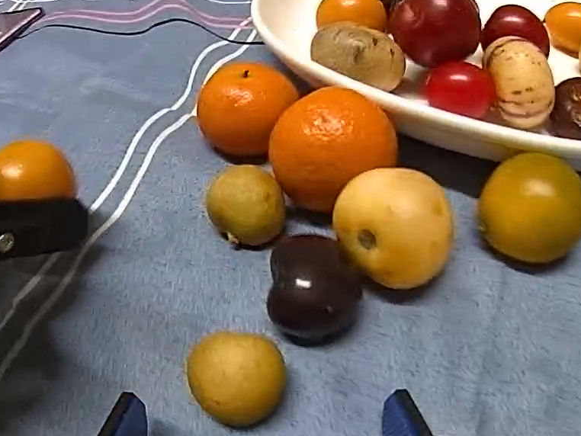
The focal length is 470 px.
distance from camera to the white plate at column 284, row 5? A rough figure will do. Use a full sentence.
Judging by eye, the white plate at column 284, row 5 is 10 inches from the camera.
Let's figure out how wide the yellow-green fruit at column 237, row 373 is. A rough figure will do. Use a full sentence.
From the image, the width of the yellow-green fruit at column 237, row 373 is estimated at 1 inch.
